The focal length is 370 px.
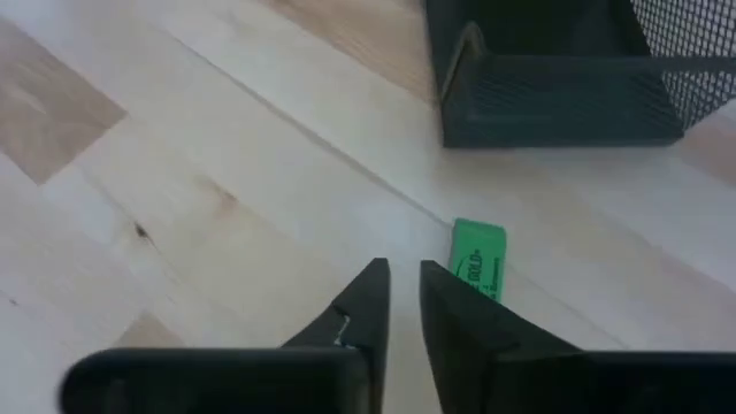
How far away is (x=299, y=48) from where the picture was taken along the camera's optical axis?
0.604 ft

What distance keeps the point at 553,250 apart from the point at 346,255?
8.2cm

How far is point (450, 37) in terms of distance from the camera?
18.2 cm

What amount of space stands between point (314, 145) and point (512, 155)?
0.087m

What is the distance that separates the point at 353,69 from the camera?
180 mm

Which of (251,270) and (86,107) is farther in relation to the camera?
(86,107)

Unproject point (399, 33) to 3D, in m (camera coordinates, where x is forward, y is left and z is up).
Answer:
(0.188, -0.015, 0.089)

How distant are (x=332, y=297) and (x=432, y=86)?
107 mm

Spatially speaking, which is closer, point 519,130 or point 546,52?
point 519,130

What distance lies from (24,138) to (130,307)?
0.319ft

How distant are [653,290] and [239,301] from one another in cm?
15.7

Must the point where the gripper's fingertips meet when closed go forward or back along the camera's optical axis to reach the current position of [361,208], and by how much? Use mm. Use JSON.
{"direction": "forward", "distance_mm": 44}

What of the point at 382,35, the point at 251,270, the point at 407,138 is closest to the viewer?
the point at 251,270

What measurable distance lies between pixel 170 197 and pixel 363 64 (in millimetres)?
106

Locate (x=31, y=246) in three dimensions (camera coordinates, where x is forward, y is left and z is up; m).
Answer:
(0.146, 0.133, -0.015)

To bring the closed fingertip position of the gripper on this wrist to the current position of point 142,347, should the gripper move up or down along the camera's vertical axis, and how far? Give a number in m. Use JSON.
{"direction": "down", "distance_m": 0.031}

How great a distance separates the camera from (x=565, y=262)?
14.5cm

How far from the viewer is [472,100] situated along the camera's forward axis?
13.5 cm

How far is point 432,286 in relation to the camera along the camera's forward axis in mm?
86

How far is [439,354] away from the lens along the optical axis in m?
0.084

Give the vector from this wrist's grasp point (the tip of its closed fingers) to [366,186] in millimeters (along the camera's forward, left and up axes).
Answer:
(47, 12, 28)

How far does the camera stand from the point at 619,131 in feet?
0.478

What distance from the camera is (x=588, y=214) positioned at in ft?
0.500

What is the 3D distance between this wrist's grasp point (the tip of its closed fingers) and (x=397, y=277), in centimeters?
3.4

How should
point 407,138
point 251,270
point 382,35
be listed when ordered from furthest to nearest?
point 382,35 → point 407,138 → point 251,270

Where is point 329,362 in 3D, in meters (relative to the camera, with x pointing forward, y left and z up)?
(0.034, 0.004, -0.014)

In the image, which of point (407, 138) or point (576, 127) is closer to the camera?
point (576, 127)
